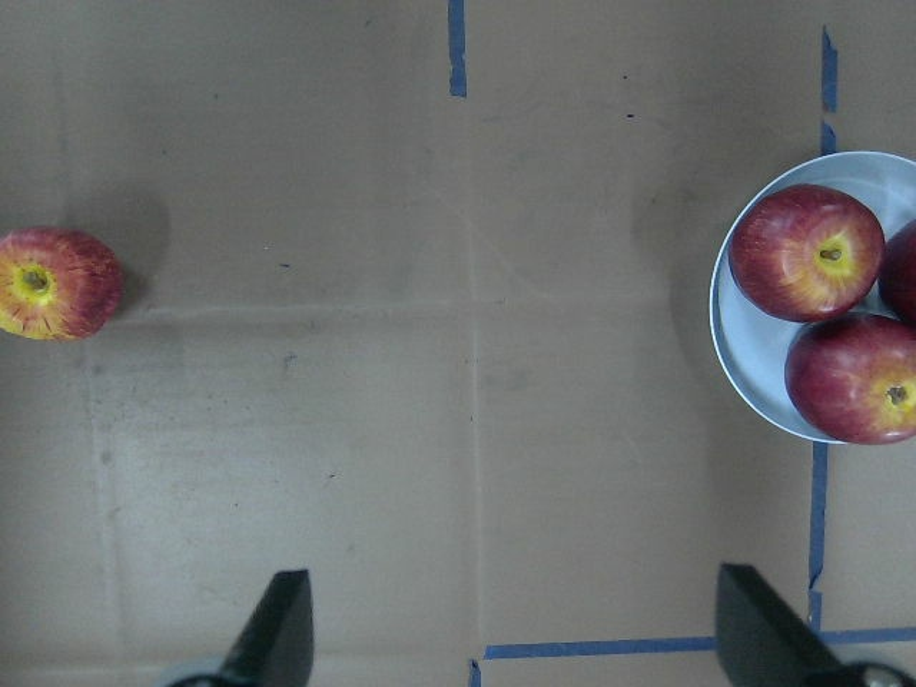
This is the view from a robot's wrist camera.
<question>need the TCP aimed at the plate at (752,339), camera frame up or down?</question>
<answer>up</answer>
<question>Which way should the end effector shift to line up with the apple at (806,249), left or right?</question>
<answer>right</answer>
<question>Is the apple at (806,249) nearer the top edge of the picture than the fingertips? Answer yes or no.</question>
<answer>Yes.</answer>
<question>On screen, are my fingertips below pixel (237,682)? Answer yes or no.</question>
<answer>No.</answer>
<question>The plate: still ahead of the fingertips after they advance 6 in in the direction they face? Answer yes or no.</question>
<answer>Yes.</answer>
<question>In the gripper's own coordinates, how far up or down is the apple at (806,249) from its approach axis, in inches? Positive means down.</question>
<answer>-3.5</answer>
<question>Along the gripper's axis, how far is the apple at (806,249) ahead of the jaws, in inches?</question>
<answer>8.3</answer>
